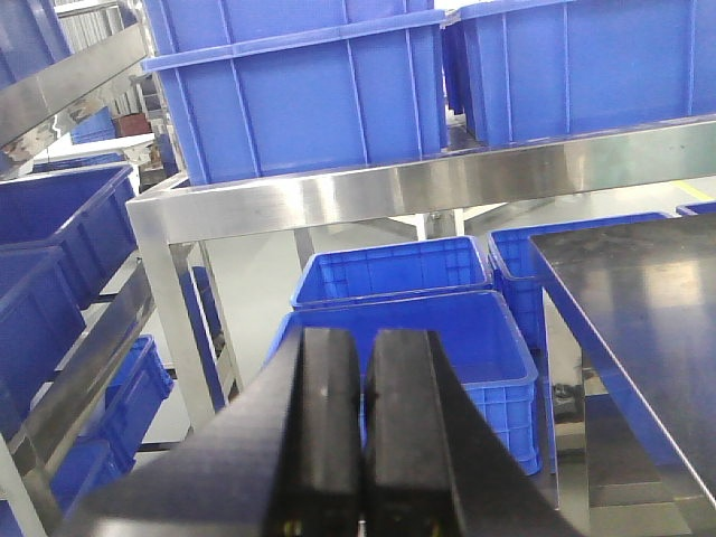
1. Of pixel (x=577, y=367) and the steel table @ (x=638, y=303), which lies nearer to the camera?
the steel table @ (x=638, y=303)
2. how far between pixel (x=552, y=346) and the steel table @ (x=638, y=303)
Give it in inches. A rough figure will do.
8 inches
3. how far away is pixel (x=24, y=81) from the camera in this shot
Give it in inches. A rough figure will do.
31 inches
